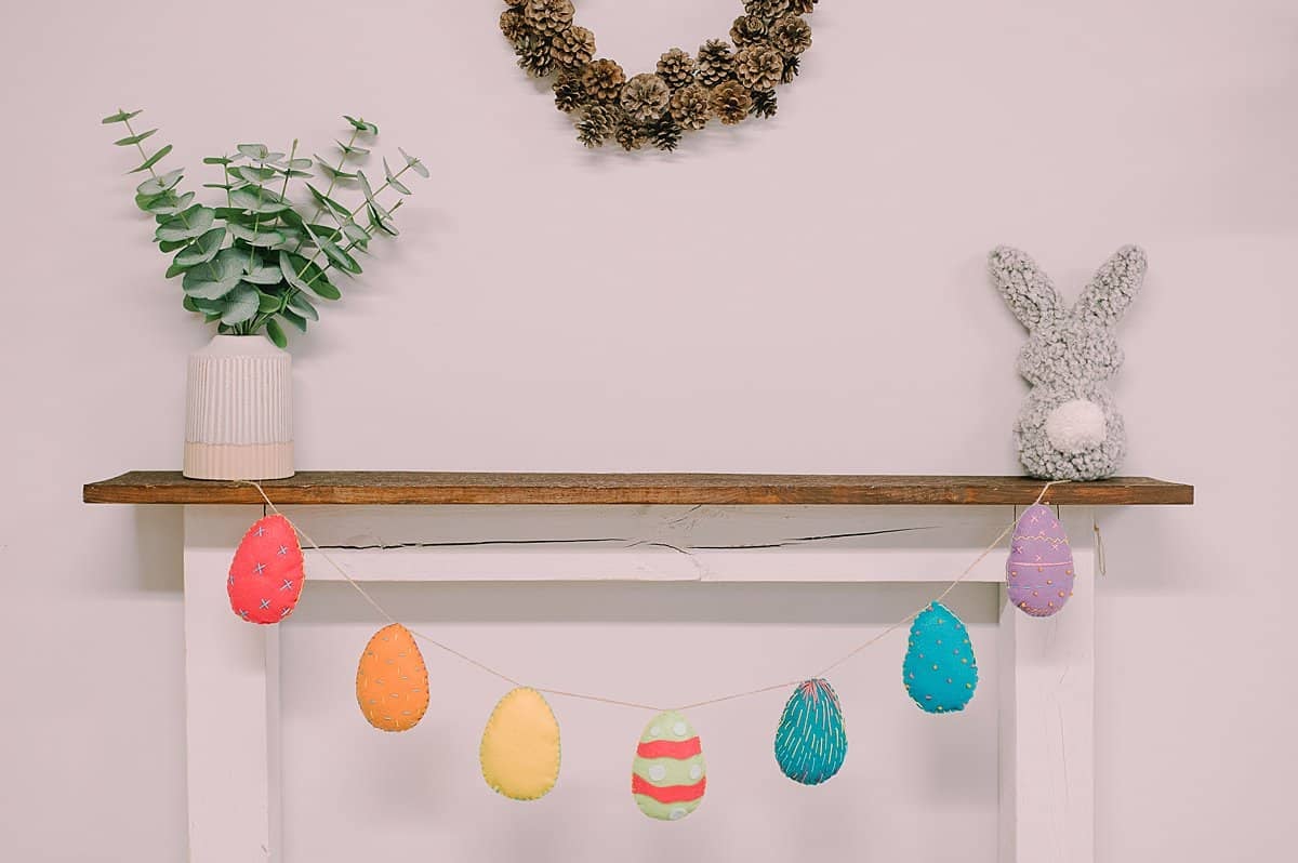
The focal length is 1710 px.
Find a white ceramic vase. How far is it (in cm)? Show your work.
Pixel: (239, 410)
Opposite edges: (236, 478), (241, 336)
Apparent span = √((241 - 236)² + (478 - 336)²) = 142 px
True span ≈ 14.7 cm
Depth = focal length × true span / apparent span = 1710 × 14.7 / 142 = 177.0 cm
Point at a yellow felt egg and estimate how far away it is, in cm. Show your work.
Pixel: (520, 746)
Opposite edges: (519, 799), (524, 687)
Apparent span = √((524 - 519)² + (799 - 687)²) = 112 px
True span ≈ 11.3 cm
Depth = focal length × true span / apparent span = 1710 × 11.3 / 112 = 172.5 cm
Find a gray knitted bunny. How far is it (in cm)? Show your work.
Pixel: (1070, 364)
Opposite edges: (1031, 259), (1075, 479)
Apparent span = √((1075 - 1031)² + (479 - 259)²) = 224 px
True span ≈ 24.3 cm
Depth = focal length × true span / apparent span = 1710 × 24.3 / 224 = 185.5 cm
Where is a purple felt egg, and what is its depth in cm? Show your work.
Pixel: (1038, 563)
Opposite edges: (1038, 504), (1040, 616)
Apparent span = √((1040 - 1038)² + (616 - 504)²) = 112 px
True span ≈ 11.5 cm
Depth = focal length × true span / apparent span = 1710 × 11.5 / 112 = 175.6 cm
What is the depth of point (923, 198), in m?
1.908
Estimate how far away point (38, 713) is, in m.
1.909
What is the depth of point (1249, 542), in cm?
192.8
